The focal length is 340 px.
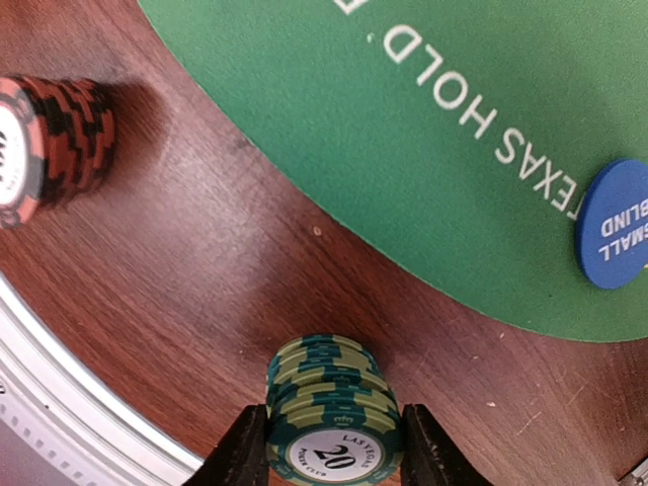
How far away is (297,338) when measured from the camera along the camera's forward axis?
11.0 cm

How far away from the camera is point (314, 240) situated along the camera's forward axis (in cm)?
9.9

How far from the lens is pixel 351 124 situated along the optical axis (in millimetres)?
87

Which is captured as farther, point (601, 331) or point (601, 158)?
point (601, 331)

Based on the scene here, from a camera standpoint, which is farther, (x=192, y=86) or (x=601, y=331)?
(x=601, y=331)

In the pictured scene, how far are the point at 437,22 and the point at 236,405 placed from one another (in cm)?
14.7

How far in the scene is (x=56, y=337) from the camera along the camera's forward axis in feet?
0.37

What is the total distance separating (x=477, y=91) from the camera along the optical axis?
3.28 inches

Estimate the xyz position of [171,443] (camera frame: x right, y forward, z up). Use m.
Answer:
(-0.074, 0.131, -0.096)

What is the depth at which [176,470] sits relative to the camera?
0.451 ft

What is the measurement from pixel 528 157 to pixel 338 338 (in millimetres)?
82

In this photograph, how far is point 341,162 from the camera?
9.0cm

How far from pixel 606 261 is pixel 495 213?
0.05m

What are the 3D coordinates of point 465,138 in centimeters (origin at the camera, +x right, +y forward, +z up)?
(3.8, 8.7, 2.8)

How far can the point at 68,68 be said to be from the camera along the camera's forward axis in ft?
0.27

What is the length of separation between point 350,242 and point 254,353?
52mm

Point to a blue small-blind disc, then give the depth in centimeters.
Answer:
[613, 224], 9.0 centimeters
